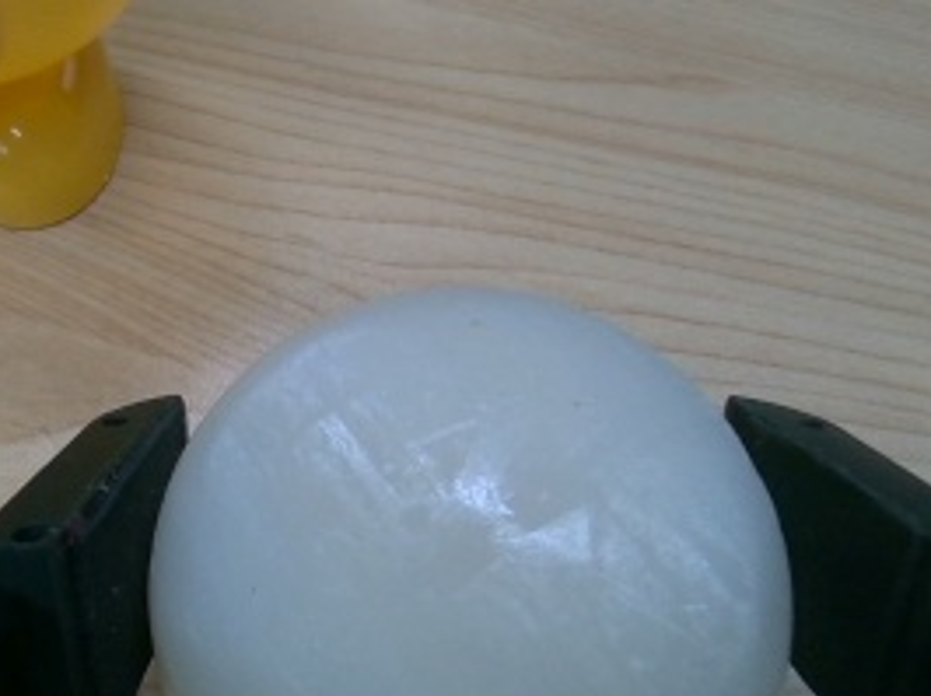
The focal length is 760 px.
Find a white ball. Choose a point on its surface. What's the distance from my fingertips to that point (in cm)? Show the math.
Where the fingertips would meet: pixel (447, 463), depth ≈ 11.2 cm
White ball: pixel (474, 585), depth ≈ 6.5 cm
Forward = object depth − fingertip depth = 6.5 − 11.2 = -4.7 cm
Right of the fingertips ≈ -0.1 cm
Down from the fingertips ≈ 0.8 cm
Distance = √(forward² + right² + down²) = √((-4.7)² + (-0.1)² + 0.8²) = 4.8 cm
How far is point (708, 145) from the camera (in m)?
0.147
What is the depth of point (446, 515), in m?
0.067
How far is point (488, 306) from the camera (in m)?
0.080
